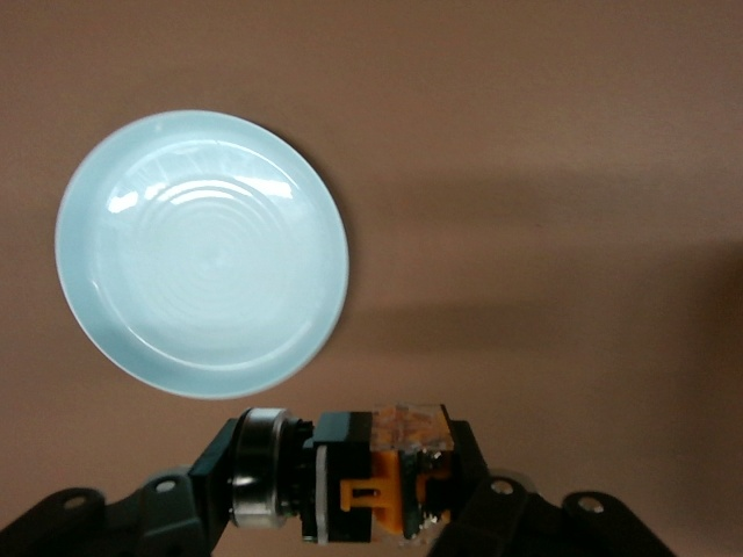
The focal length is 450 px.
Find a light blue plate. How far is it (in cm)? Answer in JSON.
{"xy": [202, 250], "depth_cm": 29.9}
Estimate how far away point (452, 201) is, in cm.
30.0
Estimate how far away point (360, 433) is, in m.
0.13
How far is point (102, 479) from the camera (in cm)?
33.3
